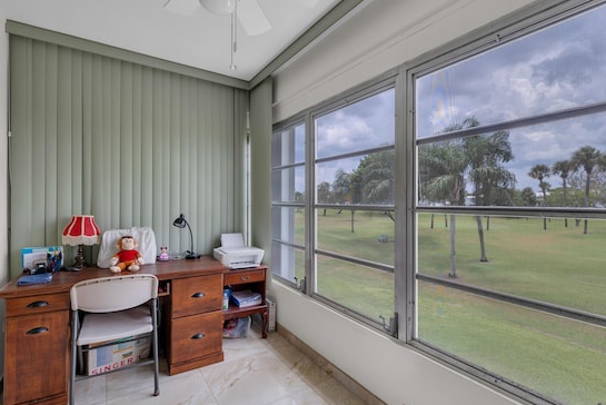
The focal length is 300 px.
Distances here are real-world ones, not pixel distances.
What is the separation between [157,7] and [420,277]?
92.4 inches

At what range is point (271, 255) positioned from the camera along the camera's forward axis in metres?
2.92

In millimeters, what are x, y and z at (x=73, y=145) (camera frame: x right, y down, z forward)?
(-1865, -464, 2393)

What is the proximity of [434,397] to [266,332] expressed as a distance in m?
1.62

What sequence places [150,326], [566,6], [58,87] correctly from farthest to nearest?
[58,87], [150,326], [566,6]

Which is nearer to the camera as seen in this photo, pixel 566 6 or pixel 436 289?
pixel 566 6

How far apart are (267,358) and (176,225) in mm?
1409

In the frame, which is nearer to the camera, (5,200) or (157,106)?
(5,200)

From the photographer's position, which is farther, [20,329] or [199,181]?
[199,181]

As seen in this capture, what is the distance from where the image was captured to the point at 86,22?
2.09m

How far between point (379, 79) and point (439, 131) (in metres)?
0.54

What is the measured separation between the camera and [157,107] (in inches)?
107

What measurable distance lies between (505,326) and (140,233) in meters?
2.60

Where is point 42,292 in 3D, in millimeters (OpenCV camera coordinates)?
(-1580, 544, 1780)

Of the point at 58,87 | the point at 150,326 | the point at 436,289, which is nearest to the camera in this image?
the point at 436,289

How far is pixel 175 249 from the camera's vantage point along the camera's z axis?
2.81 metres

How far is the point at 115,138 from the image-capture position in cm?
255

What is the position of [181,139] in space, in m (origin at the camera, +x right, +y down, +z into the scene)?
(-1.17, -0.60, 2.85)

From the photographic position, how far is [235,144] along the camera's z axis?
315 cm

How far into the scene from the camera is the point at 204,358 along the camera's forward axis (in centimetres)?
228

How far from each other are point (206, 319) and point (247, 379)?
531 millimetres

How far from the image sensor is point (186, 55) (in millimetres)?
2550

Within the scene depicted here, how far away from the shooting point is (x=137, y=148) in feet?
8.69
